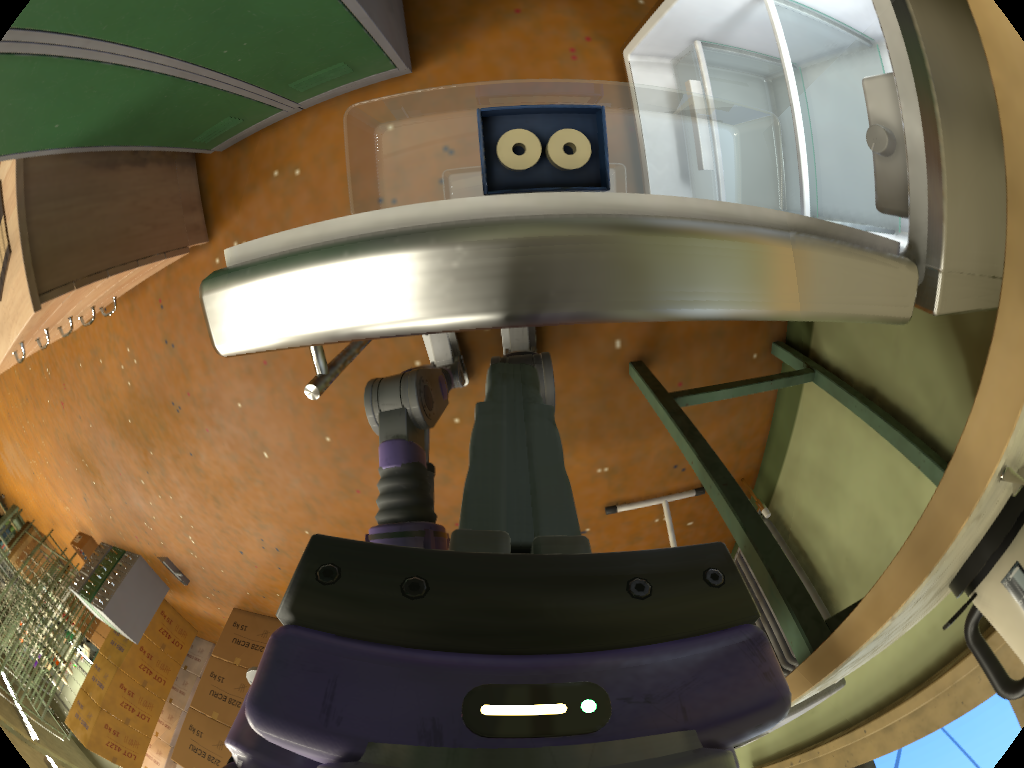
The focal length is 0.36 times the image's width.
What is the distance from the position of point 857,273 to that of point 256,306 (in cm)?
33.4

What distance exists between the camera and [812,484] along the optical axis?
2.828 ft

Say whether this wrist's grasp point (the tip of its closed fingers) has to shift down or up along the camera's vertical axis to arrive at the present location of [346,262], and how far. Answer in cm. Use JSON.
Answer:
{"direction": "up", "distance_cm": 5.2}

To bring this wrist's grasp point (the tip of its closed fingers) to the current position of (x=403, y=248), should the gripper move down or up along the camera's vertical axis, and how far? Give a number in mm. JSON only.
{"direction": "up", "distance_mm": 56}

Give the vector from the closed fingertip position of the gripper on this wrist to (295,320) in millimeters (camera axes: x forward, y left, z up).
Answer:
(-12, 104, 29)

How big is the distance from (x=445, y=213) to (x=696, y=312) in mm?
124

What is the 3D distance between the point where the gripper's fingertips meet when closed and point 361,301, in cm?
7.7

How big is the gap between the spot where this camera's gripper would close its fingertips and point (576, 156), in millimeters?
229

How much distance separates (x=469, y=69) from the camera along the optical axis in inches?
25.70

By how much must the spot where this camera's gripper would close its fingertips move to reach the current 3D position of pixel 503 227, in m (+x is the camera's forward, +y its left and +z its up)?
(-0.023, 0.003, 0.063)

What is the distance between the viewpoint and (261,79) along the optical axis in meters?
0.424

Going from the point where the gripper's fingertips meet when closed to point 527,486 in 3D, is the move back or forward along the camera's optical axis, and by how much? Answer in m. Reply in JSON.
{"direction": "back", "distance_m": 0.076}

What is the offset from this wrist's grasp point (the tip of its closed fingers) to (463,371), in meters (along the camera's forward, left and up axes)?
(0.799, 0.127, 0.031)

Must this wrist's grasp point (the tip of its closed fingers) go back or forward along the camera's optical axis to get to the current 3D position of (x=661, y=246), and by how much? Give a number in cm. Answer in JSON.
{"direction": "back", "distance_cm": 2.3}

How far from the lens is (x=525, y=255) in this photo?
0.148 m

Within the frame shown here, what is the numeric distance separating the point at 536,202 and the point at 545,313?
0.050m

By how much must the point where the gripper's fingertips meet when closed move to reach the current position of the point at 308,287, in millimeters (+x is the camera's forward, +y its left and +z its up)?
(-18, 94, 43)

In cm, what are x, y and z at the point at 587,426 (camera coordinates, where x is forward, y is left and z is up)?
(107.7, -22.3, -12.5)

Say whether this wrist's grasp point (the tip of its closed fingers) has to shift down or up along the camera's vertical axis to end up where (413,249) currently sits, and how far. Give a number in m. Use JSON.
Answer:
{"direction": "up", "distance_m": 0.055}

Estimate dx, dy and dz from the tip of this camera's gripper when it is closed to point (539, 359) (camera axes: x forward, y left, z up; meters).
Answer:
(0.376, -0.041, 0.034)
